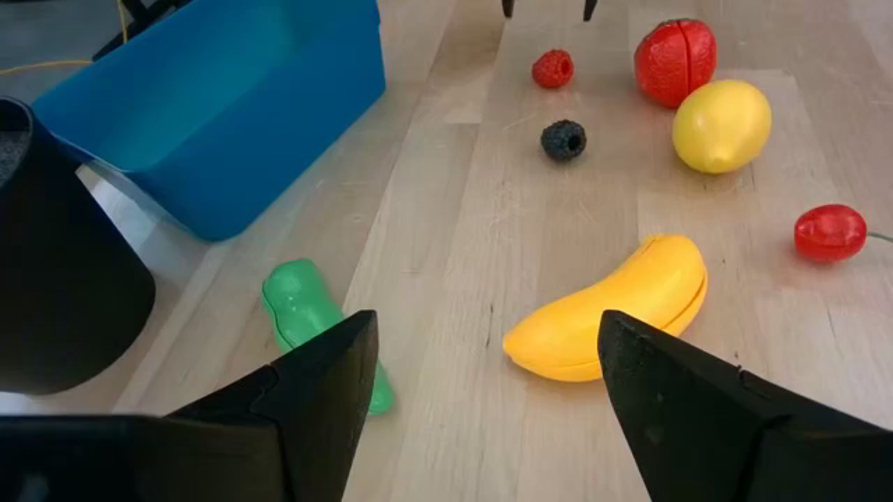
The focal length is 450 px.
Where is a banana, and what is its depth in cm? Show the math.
Position in the image: (656, 287)
Edges: (531, 372), (702, 260)
Size in the image = √((702 − 531)² + (372 − 260)²) = 204 px
True size ≈ 8.1 cm
Depth = focal length × true size / size in the image = 450 × 8.1 / 204 = 17.9 cm
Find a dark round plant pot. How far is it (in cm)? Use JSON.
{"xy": [76, 278], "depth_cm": 19.1}
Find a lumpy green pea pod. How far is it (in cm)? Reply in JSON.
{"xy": [304, 313], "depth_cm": 18.8}
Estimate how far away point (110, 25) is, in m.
2.47
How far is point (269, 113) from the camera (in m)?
0.24
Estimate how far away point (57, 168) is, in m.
0.18
